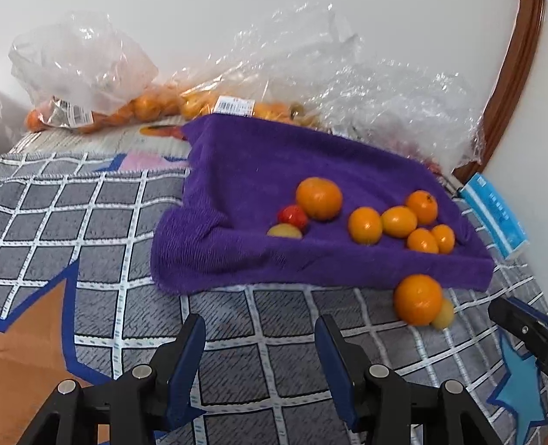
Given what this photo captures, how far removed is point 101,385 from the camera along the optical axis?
0.194 feet

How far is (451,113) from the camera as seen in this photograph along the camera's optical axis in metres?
0.315

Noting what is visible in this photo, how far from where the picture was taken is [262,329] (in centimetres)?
14.8

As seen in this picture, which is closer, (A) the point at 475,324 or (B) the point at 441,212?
(A) the point at 475,324

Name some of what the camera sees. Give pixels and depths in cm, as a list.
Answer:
- small red fruit (293, 214): 20.0 cm
- grey checked cloth (91, 234): 16.2 cm
- loose orange (418, 300): 16.7 cm
- purple towel (265, 159): 29.3 cm
- yellow fruit (443, 315): 17.4 cm

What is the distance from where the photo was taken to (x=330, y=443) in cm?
10.1

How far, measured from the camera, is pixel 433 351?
0.165 m

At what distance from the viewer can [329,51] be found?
1.179ft

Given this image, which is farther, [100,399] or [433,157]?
[433,157]

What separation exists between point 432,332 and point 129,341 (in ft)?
0.729

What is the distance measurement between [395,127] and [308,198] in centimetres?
24.4

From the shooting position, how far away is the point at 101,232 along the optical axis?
0.166 meters

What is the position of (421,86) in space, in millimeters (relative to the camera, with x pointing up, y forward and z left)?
(192, 290, -203)

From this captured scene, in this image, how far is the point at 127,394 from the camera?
0.178ft

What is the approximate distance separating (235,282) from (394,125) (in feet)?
1.113

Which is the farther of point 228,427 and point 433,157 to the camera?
point 433,157

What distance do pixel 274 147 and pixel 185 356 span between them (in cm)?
26.9

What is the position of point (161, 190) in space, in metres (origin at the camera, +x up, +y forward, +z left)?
(0.028, 0.208, 0.094)
